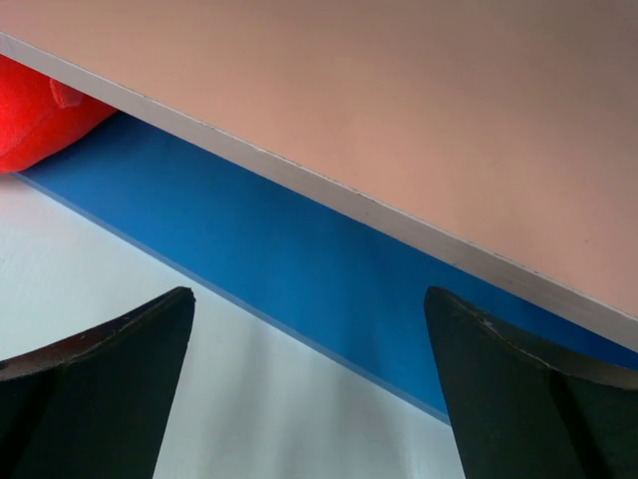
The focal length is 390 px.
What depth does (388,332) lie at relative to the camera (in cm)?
22.3

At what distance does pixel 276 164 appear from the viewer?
110 millimetres

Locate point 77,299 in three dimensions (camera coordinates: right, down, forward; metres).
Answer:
(-0.145, 0.034, 0.232)

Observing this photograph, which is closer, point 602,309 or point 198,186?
point 602,309

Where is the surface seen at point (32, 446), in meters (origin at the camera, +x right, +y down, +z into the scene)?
(-0.048, 0.034, 0.065)

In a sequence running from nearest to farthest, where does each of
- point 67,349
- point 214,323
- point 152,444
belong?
point 67,349 → point 152,444 → point 214,323

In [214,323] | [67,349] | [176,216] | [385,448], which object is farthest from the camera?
[176,216]

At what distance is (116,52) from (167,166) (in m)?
0.160

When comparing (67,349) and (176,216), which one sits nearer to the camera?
(67,349)

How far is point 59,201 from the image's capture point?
27.0 cm

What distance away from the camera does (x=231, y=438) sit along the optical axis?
7.71 inches

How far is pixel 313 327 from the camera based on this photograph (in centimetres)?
22.4

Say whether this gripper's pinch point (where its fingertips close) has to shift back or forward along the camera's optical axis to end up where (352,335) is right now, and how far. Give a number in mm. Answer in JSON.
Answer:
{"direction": "forward", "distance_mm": 73}

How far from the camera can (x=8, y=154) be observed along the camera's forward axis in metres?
0.238

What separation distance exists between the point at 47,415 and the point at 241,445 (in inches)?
5.74

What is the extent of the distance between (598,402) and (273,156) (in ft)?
0.291

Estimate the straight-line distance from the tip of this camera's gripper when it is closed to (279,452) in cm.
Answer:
9.7

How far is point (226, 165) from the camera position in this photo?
0.941 ft

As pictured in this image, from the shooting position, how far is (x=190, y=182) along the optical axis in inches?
10.87

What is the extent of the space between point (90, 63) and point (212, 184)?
151mm

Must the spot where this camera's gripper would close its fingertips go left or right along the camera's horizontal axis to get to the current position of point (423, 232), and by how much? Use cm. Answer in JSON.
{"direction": "right", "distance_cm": 3.1}

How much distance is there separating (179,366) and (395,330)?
5.08 inches

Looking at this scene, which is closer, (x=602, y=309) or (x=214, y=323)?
(x=602, y=309)

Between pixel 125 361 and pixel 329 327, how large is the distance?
141mm

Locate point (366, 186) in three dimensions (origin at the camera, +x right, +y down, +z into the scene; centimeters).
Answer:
(1.3, -1.5, 10.4)

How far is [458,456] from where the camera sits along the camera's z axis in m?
0.198

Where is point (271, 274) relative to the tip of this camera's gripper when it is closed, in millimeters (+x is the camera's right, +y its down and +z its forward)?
(-25, 0, 91)
